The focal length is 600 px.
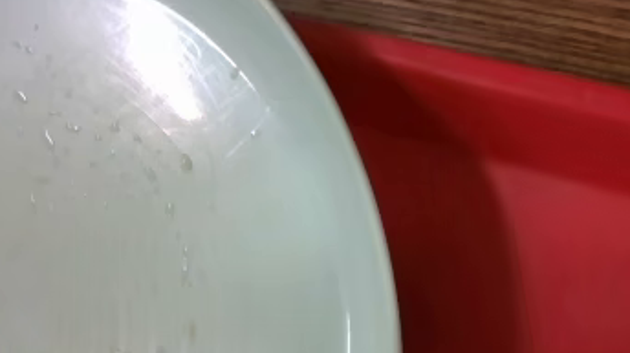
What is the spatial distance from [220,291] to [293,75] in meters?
0.046

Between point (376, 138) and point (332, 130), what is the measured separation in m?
0.015

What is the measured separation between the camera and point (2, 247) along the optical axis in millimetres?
147

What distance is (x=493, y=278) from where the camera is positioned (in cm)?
11.0

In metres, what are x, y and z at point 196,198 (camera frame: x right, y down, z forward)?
(-0.024, 0.005, 0.126)

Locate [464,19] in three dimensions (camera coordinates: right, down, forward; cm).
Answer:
(3.1, -3.2, 12.0)

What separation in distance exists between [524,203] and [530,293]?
1.7 centimetres

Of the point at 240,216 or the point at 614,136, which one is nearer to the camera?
the point at 614,136

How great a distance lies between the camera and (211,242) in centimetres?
12.5

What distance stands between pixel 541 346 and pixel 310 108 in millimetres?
62

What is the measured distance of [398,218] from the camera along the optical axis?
4.66 inches

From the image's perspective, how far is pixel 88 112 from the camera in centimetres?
13.8

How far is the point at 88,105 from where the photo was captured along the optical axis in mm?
138

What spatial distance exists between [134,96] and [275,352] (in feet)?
0.202

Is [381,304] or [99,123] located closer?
[381,304]

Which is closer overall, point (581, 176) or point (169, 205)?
point (581, 176)

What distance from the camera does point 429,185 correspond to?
0.116 metres

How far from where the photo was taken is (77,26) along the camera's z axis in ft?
0.454

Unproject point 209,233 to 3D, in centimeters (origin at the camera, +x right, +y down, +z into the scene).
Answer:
(-2.1, 1.2, 12.5)

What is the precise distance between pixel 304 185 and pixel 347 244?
0.56 inches

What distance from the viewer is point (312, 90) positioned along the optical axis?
112 millimetres
